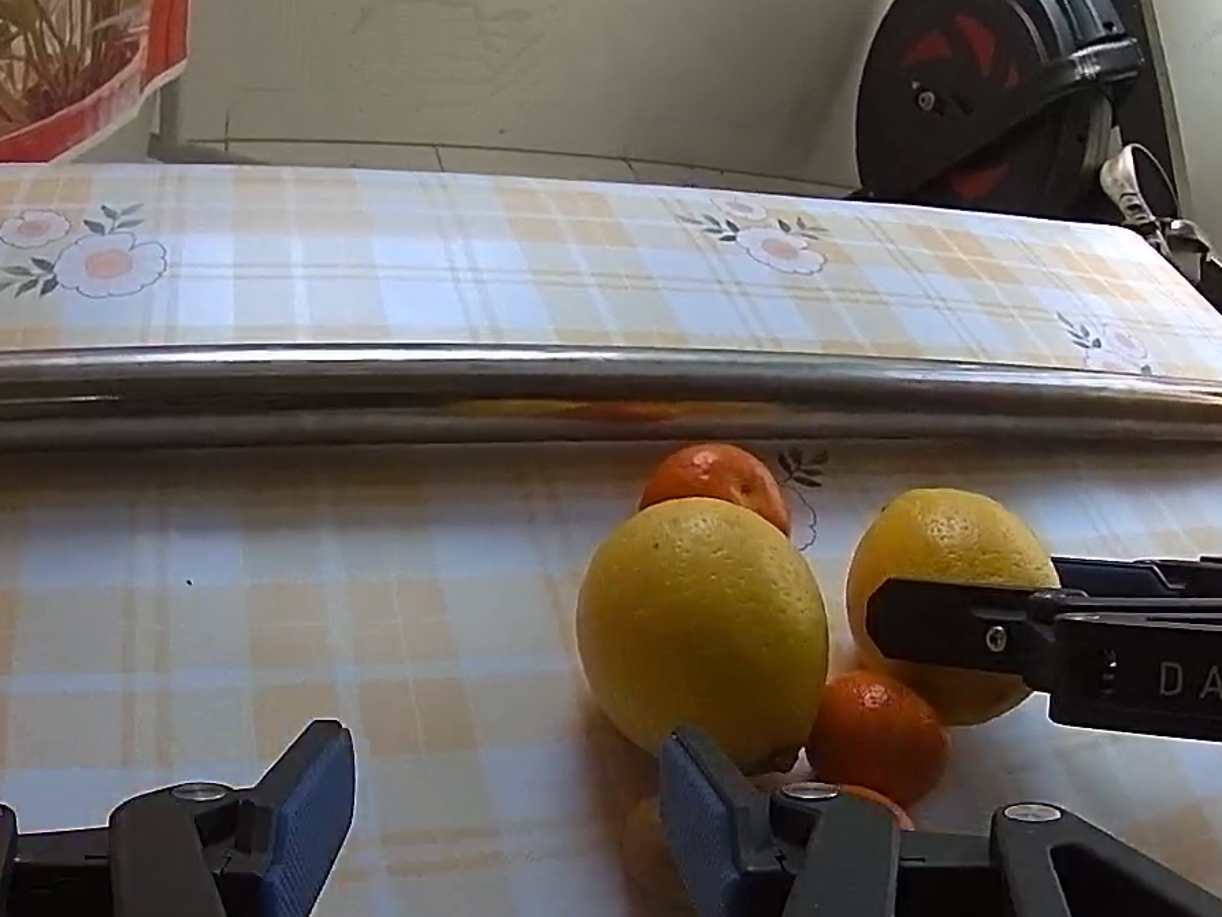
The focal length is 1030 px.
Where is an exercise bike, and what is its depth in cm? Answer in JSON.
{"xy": [1013, 88], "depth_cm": 101.8}
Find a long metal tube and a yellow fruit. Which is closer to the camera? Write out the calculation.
Long metal tube: at (162, 397), depth ≈ 25.2 cm
Yellow fruit: at (701, 613), depth ≈ 20.2 cm
Comparison: 20.2 < 25.2
Answer: yellow fruit
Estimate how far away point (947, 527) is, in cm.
23.4
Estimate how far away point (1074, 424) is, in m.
0.34
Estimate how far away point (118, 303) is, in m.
0.31
